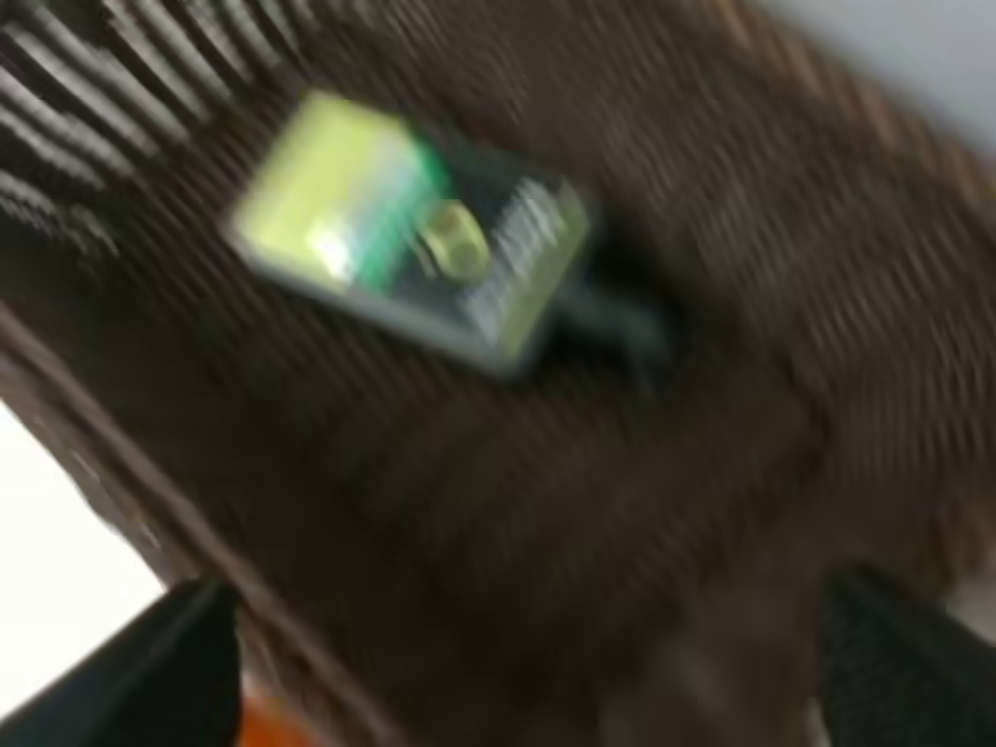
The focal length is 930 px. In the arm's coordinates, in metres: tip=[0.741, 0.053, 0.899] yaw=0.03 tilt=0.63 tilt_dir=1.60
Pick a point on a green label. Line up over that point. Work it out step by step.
Green label: at (413, 234)
Where the gripper would land: (509, 614)
Gap right in the image ~ -0.029 m
Gap up in the image ~ 0.118 m
Image right, in the arm's axes = (cos(yaw), sin(yaw)) = (cos(0.03), sin(0.03)) = (1.000, 0.030)
Image up, in the arm's axes = (-sin(yaw), cos(yaw)) = (-0.030, 1.000)
Move = gap right * image right + gap up * image up = -0.029 * (1.000, 0.030) + 0.118 * (-0.030, 1.000) = (-0.033, 0.117) m
New position = tip + move = (0.741, 0.053) + (-0.033, 0.117) = (0.708, 0.170) m
Length of the move = sqrt((-0.033)**2 + 0.117**2) = 0.122 m
Lined up before the move (within 0.02 m)? 0.122 >= 0.02, so no
